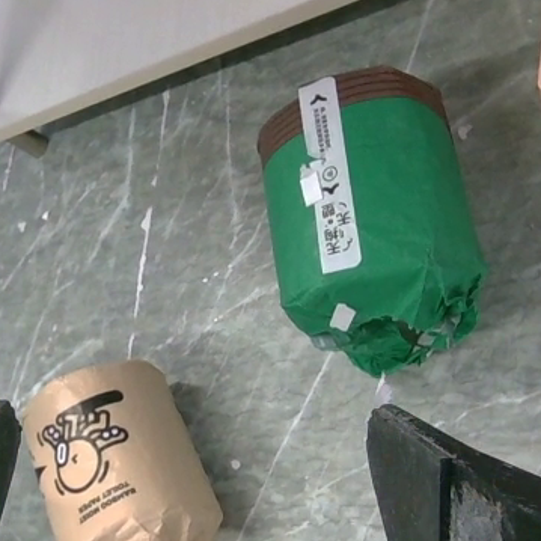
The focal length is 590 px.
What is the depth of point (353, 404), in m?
0.379
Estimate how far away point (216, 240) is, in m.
0.471
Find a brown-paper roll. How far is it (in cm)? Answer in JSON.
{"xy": [128, 495], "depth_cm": 35.2}
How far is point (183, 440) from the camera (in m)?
0.400
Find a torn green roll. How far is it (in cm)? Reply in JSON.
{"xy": [379, 262], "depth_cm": 27.6}
